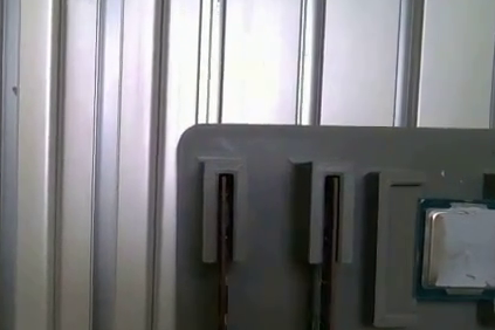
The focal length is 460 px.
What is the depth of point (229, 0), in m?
0.177
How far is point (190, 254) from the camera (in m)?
0.176
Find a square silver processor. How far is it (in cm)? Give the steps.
Location: (466, 236)
Endpoints: (464, 292), (469, 204)
Apparent size = sqrt((469 - 464)^2 + (292 - 204)^2) = 88 px
True size: about 3.2 cm
Distance = focal length * true size / apparent size = 460 * 3.2 / 88 = 16.7 cm
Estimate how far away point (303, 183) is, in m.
0.166
